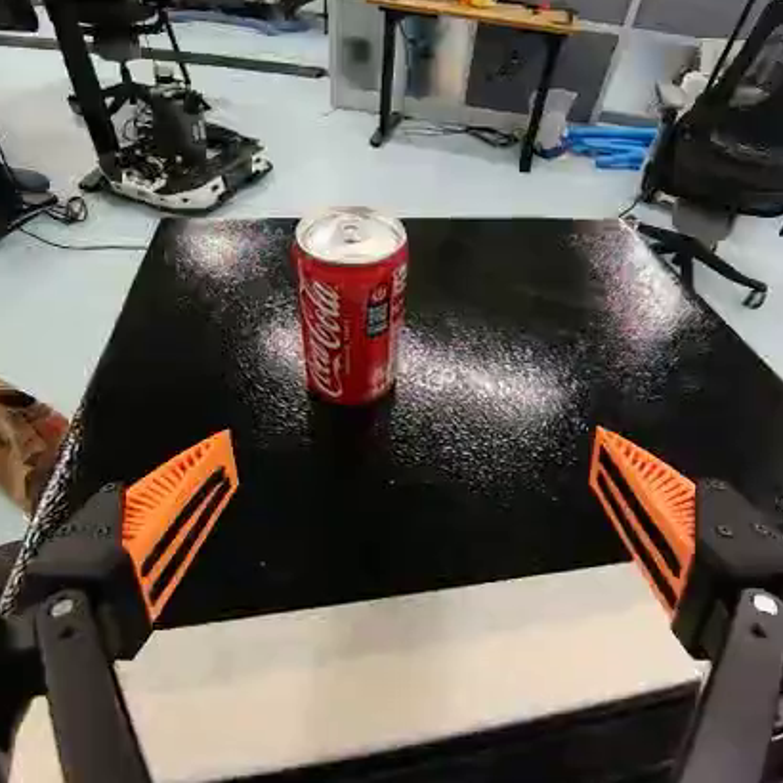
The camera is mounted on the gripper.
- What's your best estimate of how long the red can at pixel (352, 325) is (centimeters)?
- 11.4 centimetres
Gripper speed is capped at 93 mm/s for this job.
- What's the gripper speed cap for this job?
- 93 mm/s
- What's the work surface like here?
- It's a shiny black tabletop with a slightly textured finish.
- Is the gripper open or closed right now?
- Open, fingers wide apart
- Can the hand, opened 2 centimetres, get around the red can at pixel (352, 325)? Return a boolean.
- false
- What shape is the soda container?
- It's a cylinder with a flat round top.
